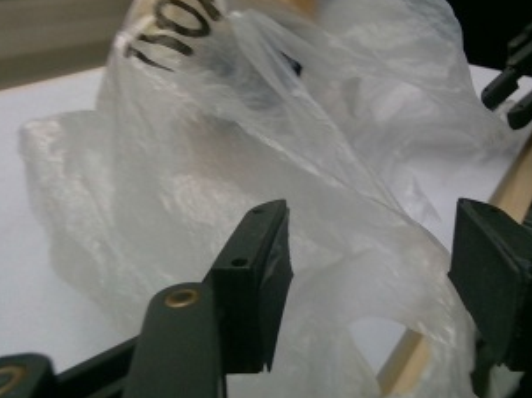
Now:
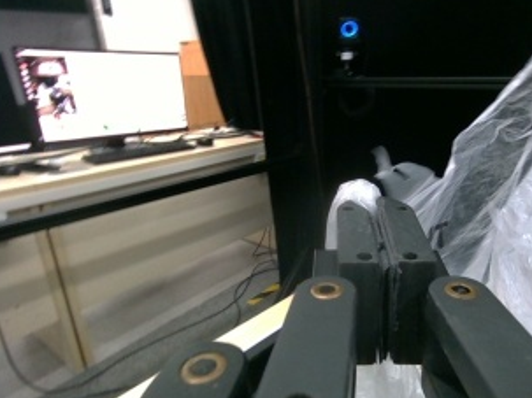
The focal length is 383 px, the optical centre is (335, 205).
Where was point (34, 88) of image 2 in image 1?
out of view
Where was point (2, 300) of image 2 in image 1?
out of view
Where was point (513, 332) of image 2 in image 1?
on the gripper
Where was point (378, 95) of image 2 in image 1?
out of view
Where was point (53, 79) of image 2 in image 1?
out of view
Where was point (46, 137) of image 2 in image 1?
out of view
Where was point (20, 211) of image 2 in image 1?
out of view
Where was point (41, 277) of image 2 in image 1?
out of view
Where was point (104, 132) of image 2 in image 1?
out of view
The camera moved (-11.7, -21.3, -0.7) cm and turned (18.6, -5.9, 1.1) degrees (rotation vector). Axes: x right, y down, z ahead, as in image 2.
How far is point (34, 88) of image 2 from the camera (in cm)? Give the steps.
In image 1: out of view, so can't triangulate
Depth ≈ 140.4 cm
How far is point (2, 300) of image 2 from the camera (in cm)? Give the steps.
In image 1: out of view, so can't triangulate
Depth ≈ 121.5 cm
